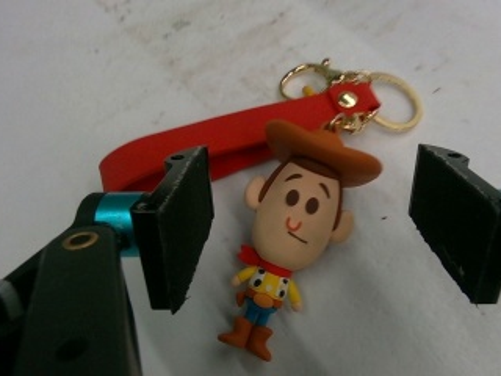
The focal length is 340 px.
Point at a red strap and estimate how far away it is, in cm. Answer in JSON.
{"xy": [230, 133], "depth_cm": 12.2}
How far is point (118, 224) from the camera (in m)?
0.07
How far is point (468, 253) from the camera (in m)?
0.08
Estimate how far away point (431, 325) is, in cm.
10.8
